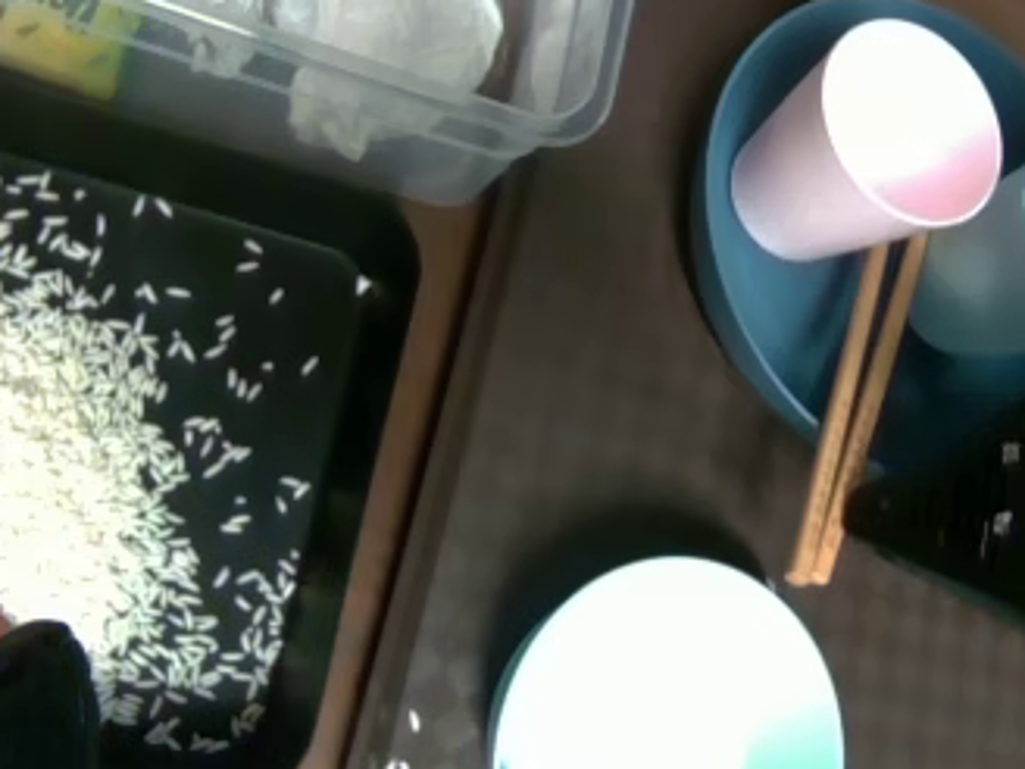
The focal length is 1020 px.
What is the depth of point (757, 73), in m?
0.394
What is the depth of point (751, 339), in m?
0.377
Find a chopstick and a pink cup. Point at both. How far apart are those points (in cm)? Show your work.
Chopstick: at (867, 357), depth ≈ 39.4 cm
Pink cup: at (867, 164), depth ≈ 35.3 cm
Difference in the image plane ≈ 7.0 cm
Depth difference = 39.4 - 35.3 = 4.1 cm
Distance = √(difference in the image plane² + depth difference²) = √(7.0² + 4.1²) = 8.1 cm
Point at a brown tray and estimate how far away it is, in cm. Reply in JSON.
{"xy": [617, 454], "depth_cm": 37.8}
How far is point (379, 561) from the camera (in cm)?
33.8
